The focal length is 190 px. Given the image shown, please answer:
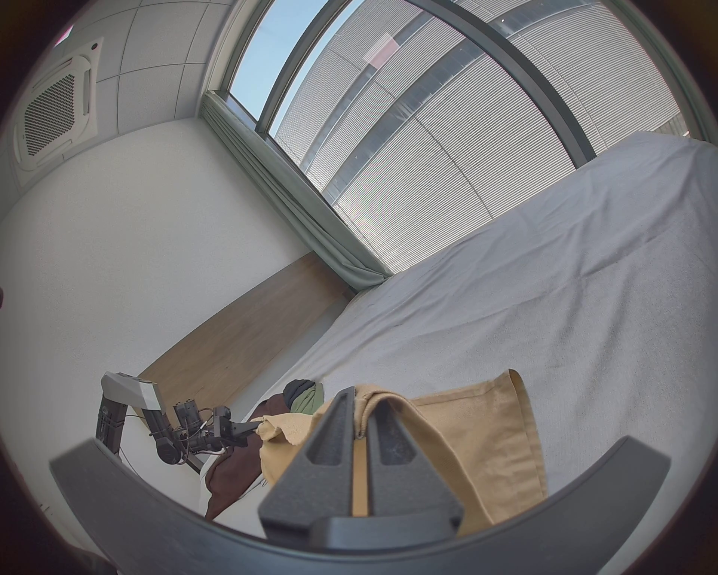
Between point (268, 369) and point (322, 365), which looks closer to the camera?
point (322, 365)

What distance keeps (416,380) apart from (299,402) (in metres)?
0.342

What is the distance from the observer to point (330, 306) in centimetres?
131.1

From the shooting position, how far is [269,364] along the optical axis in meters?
0.943

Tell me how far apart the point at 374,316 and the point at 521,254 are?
560 mm

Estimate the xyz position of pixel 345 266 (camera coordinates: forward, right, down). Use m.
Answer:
(1.292, -0.078, -0.149)

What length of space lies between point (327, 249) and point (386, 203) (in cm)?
49.1

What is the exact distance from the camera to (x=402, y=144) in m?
0.891

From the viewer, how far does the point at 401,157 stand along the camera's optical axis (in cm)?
93.1

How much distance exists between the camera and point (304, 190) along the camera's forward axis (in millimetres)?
1180

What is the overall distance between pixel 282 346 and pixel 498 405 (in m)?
1.054

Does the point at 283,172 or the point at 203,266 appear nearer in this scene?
the point at 203,266

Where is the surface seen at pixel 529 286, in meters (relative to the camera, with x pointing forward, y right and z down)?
(0.295, 0.331, -0.005)

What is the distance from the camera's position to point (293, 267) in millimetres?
1283

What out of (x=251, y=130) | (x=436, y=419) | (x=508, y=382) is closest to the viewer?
(x=508, y=382)

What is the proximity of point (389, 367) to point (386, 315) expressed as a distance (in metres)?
0.292

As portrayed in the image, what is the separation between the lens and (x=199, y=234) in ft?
3.216

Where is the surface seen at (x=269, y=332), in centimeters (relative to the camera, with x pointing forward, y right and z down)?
(101.6, -49.7, 24.9)

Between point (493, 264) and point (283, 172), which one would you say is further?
point (283, 172)

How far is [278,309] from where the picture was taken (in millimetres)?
1108

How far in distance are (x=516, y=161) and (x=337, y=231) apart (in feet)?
3.605

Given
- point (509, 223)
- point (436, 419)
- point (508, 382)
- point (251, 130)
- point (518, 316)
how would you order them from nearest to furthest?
1. point (508, 382)
2. point (436, 419)
3. point (518, 316)
4. point (509, 223)
5. point (251, 130)

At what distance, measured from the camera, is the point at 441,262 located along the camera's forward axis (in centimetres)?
78.2
